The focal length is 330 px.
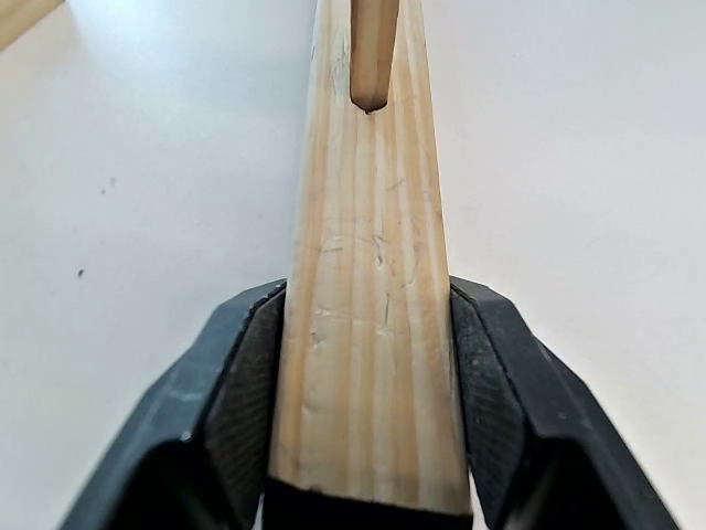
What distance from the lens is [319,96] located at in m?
0.109

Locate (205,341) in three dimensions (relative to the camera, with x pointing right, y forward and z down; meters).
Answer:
(-0.030, 0.064, 0.013)

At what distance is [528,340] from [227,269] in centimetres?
8.4

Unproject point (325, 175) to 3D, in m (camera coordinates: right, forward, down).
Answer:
(-0.010, 0.098, -0.029)

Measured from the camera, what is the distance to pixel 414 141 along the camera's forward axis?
0.105m

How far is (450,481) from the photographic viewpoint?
0.068 meters

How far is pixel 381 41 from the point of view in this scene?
9.3cm

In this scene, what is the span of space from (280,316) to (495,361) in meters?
0.049

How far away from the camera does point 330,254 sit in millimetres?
87

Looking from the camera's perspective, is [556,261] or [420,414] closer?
[420,414]

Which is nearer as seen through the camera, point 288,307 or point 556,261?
point 288,307

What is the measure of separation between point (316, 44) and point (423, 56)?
38 millimetres

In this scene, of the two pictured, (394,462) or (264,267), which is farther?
(264,267)

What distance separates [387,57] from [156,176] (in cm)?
8.6

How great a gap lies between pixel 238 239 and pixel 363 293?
49mm

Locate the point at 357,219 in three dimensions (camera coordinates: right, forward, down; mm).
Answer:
(-1, 93, -16)

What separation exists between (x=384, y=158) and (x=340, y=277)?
4.2 cm

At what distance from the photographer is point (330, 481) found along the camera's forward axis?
0.067 metres

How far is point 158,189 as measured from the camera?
11.4 centimetres

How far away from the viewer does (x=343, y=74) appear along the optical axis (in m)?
0.112

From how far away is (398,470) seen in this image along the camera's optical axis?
0.068m
